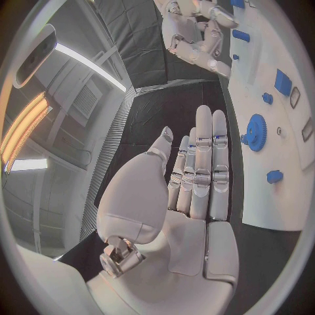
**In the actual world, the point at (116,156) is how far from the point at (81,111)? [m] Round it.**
Close to 1.4 m.

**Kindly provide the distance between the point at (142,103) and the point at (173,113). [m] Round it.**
0.6 m or so.

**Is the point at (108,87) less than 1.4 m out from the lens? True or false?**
False

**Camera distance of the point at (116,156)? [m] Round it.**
Somewhere near 1.1 m.

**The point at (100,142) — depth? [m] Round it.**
Close to 1.5 m.

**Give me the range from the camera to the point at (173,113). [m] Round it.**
It's roughly 0.9 m from the lens.

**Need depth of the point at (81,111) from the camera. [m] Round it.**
1.4 m.

